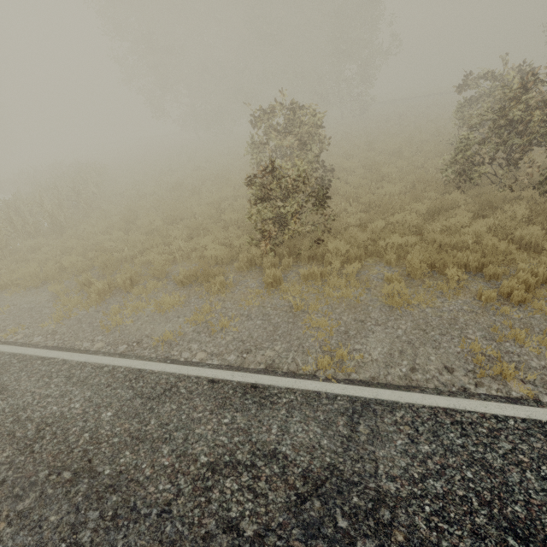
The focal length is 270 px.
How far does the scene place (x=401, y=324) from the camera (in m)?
4.83

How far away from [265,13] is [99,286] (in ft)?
99.5

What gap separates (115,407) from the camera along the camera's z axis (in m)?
4.06

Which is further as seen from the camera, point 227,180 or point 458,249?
point 227,180

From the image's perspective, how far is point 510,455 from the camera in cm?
285

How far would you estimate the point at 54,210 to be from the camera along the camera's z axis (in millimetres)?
11930

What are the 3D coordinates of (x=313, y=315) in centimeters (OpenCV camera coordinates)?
(78, 83, 536)

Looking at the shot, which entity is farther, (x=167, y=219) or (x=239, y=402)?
(x=167, y=219)

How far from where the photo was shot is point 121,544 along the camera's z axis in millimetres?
2684

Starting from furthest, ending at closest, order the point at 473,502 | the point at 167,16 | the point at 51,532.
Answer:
the point at 167,16 > the point at 51,532 > the point at 473,502

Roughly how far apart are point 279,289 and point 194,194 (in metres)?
9.71

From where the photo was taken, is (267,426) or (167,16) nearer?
(267,426)

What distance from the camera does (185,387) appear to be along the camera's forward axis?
13.8ft

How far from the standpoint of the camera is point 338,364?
4.16 meters

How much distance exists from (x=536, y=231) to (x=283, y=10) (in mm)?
29815

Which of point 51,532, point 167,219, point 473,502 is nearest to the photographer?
point 473,502

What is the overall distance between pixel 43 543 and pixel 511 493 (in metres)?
4.65

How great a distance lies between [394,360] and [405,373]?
0.85 feet

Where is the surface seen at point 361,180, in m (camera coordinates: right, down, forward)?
(3.49, -3.66, 10.80)

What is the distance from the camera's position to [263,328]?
17.3 ft

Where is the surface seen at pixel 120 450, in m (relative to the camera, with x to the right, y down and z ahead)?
(-1.96, 2.26, 3.49)

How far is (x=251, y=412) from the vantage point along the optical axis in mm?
3688

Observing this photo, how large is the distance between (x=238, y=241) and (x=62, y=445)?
6274 mm
